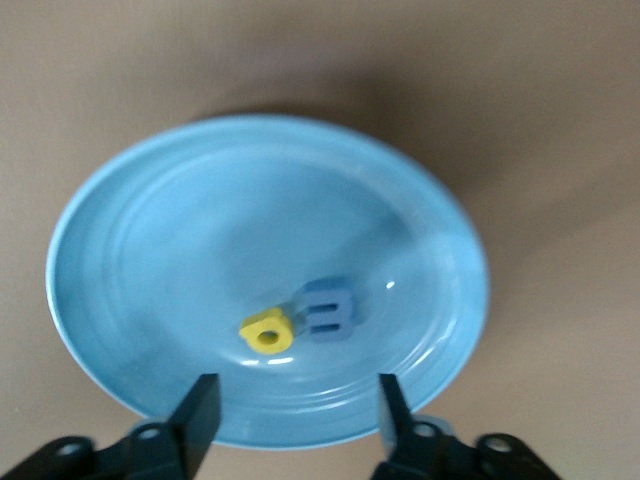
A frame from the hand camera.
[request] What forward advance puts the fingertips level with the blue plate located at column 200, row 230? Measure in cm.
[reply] 1.7
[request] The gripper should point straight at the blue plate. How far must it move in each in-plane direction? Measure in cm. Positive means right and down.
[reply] [-4.5, -6.7]
